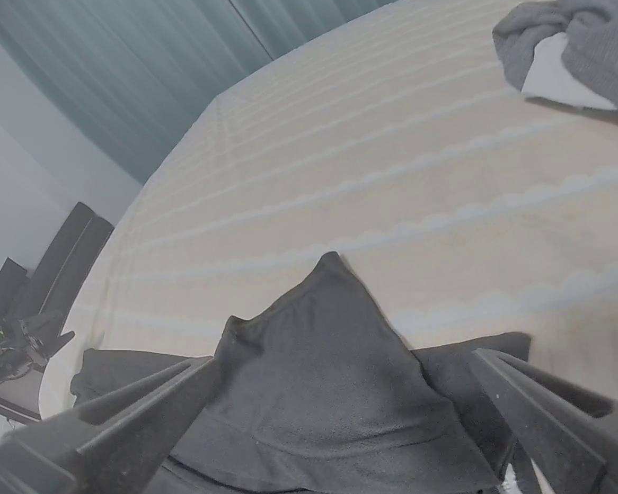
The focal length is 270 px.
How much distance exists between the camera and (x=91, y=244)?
179.9 cm

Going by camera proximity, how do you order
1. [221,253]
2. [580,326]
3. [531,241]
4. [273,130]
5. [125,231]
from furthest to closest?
[125,231] → [273,130] → [221,253] → [531,241] → [580,326]

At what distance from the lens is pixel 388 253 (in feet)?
0.702

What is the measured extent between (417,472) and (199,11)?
1.698 m

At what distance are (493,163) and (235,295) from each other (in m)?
0.284

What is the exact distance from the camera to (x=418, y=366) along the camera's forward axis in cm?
14.4

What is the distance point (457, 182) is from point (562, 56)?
162 mm

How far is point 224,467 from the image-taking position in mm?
173

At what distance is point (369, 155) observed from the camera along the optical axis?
0.966 ft

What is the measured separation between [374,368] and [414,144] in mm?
224

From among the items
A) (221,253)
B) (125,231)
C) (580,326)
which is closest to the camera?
(580,326)

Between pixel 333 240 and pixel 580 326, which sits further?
pixel 333 240

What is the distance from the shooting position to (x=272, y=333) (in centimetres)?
23.3

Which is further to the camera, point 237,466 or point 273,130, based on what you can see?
point 273,130

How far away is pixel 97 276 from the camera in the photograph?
2.218 feet

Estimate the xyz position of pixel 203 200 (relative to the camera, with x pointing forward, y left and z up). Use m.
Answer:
(0.494, 0.197, 0.084)

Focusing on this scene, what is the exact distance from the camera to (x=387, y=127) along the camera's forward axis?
307 mm

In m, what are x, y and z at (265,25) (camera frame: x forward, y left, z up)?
(1.088, 0.237, 1.066)

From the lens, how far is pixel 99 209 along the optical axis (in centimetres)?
187.7

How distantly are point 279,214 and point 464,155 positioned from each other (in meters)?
0.213

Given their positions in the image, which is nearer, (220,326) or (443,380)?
(443,380)

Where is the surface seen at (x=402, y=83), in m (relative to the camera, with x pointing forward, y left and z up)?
(0.348, -0.134, 0.240)

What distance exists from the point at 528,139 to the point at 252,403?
0.316 meters
